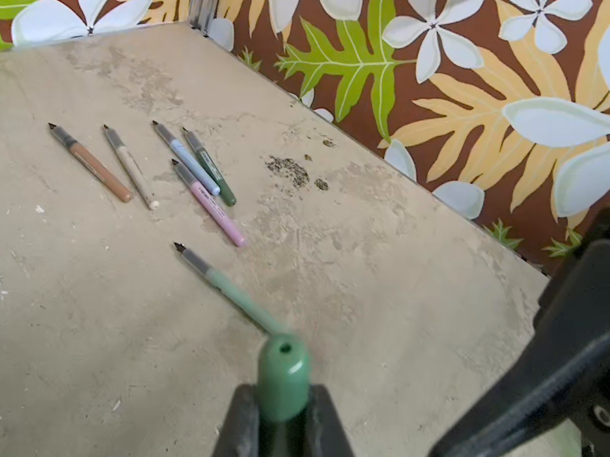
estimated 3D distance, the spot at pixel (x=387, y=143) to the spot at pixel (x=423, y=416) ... 426 millimetres
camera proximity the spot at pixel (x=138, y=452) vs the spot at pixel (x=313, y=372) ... The spot at pixel (x=138, y=452)
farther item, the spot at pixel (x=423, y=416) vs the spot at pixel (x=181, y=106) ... The spot at pixel (x=181, y=106)
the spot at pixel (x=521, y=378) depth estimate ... 121 millimetres
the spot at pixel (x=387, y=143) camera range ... 710 millimetres
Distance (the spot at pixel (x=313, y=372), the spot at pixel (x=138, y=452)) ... 139 millimetres
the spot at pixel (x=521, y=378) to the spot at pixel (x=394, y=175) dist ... 516 millimetres
